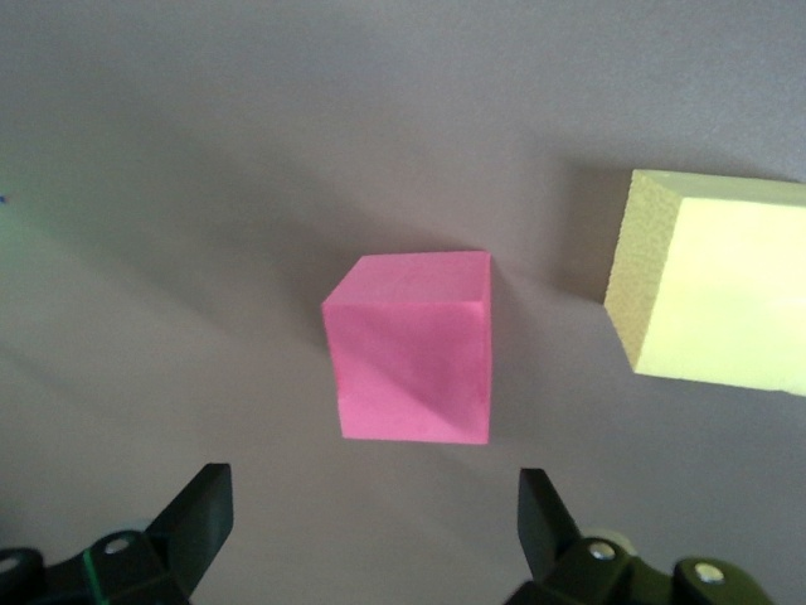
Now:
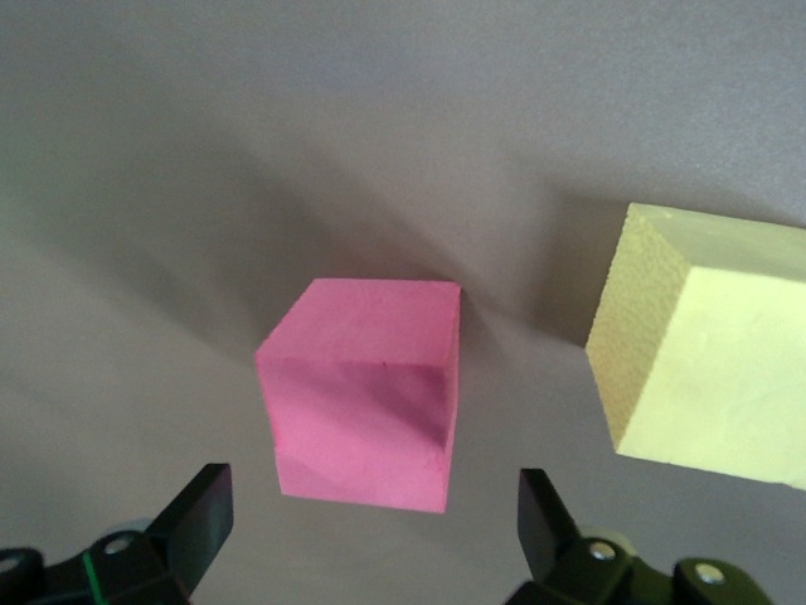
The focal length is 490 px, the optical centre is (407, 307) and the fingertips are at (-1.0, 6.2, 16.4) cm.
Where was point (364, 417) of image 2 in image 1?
[414, 358]
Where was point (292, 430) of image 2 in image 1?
[353, 374]
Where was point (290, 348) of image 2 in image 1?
[351, 299]
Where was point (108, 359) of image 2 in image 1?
[176, 351]
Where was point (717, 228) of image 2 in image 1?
[709, 180]
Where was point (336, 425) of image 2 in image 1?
[390, 367]
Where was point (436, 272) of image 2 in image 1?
[468, 245]
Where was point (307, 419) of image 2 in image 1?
[365, 362]
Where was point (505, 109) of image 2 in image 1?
[521, 96]
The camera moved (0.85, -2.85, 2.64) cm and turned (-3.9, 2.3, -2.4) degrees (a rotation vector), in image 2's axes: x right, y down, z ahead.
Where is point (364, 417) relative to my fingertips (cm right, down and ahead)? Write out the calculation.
Same point in image 1: (414, 358)
Lens distortion: small
With the camera's turn undone = (414, 358) rotated by (3.9, -2.3, 2.4) degrees = (393, 324)
Parallax in y = 324 - 417 = -93 px
Pixels from centre = 324 - 307 = 17 px
Depth = (focal length * move down - pixels from centre * move ahead) / parallax = (490 * (-2.85) - 17 * 2.64) / (-93) = (-1396.5 - 44.88) / (-93) = -1441.38 / (-93) = 15.5 cm
Right of the camera = (x - centre x) * depth / focal length = (364 - 407) * 15.5 / 490 = -1.4 cm
Down from the camera = (y - centre y) * depth / focal length = (417 - 307) * 15.5 / 490 = 3.5 cm
From the fingertips = (right, down, depth) - fingertips = (-1.4, 3.5, 15.5) - (-1.0, 6.2, 16.4) = (-0.4, -2.7, -0.9) cm
Would the fingertips close on that exact spot? no
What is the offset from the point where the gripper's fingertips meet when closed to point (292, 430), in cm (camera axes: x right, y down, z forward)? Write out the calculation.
Same point in image 1: (353, 374)
Lens distortion: small
With the camera's turn undone = (353, 374) rotated by (3.9, -2.3, 2.4) degrees = (331, 338)
Parallax in y = 338 - 430 = -92 px
Pixels from centre = 338 - 307 = 31 px
Depth = (focal length * move down - pixels from centre * move ahead) / parallax = (490 * (-2.85) - 31 * 2.64) / (-92) = (-1396.5 - 81.84) / (-92) = -1478.34 / (-92) = 16.1 cm
Right of the camera = (x - centre x) * depth / focal length = (292 - 407) * 16.1 / 490 = -3.8 cm
Down from the camera = (y - centre y) * depth / focal length = (430 - 307) * 16.1 / 490 = 4.0 cm
From the fingertips = (right, down, depth) - fingertips = (-3.8, 4.0, 16.1) - (-1.0, 6.2, 16.4) = (-2.8, -2.2, -0.3) cm
Would the fingertips close on that exact spot? no
